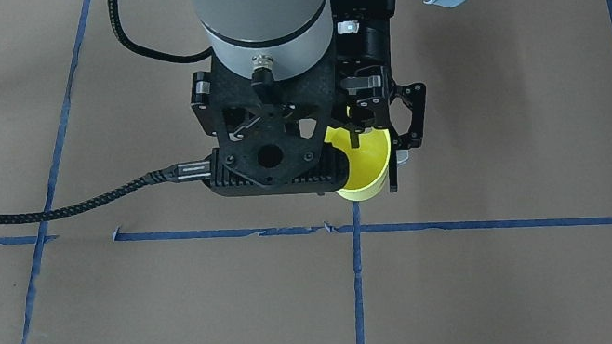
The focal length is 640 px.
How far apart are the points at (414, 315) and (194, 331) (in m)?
0.27
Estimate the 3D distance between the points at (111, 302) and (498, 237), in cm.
49.0
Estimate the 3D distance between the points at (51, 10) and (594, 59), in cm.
81.3
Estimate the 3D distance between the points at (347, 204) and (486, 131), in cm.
22.2
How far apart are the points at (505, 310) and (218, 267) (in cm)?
36.5
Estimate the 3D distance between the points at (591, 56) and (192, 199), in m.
0.61
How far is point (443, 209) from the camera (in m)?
0.85
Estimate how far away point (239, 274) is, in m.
0.81
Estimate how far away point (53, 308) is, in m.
0.78
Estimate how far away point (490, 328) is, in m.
0.79
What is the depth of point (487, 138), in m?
0.89
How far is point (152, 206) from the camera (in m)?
0.84
